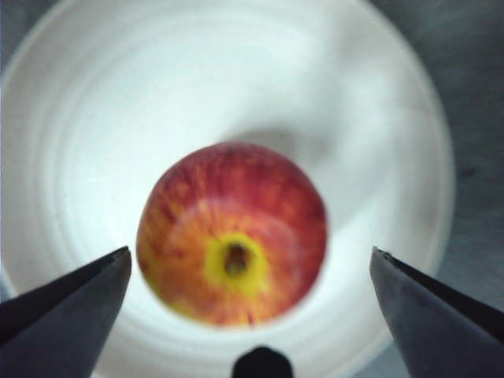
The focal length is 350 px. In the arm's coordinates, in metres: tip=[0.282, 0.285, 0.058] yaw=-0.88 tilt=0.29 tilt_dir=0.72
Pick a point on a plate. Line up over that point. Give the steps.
Plate: at (236, 71)
Going straight down, the gripper lands at: (257, 256)
Offset right in the picture ≈ -0.011 m
Offset up in the picture ≈ 0.078 m
Picture right, in the arm's axes = (cos(yaw), sin(yaw)) = (cos(-0.88), sin(-0.88)) = (0.637, -0.771)
Picture up, in the arm's axes = (-sin(yaw), cos(yaw)) = (0.771, 0.637)
Move = offset right · picture right + offset up · picture up = -0.011 · (0.637, -0.771) + 0.078 · (0.771, 0.637) = (0.053, 0.058) m
Goal = tip + move = (0.282, 0.285) + (0.053, 0.058) = (0.335, 0.343) m
Length of the move = √(0.053² + 0.058²) = 0.079 m
Lined up before the move (within 0.02 m)? 0.079 ≥ 0.02, so no
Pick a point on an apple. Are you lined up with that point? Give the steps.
Apple: at (233, 233)
Going straight down, the gripper lands at: (257, 256)
Offset right in the picture ≈ -0.008 m
Offset up in the picture ≈ 0.013 m
Picture right, in the arm's axes = (cos(yaw), sin(yaw)) = (cos(-0.88), sin(-0.88)) = (0.637, -0.771)
Picture up, in the arm's axes = (-sin(yaw), cos(yaw)) = (0.771, 0.637)
Move = offset right · picture right + offset up · picture up = -0.008 · (0.637, -0.771) + 0.013 · (0.771, 0.637) = (0.005, 0.014) m
Goal = tip + move = (0.282, 0.285) + (0.005, 0.014) = (0.287, 0.299) m
Length of the move = √(0.005² + 0.014²) = 0.015 m
Lined up (within 0.02 m)? 0.015 < 0.02, so yes
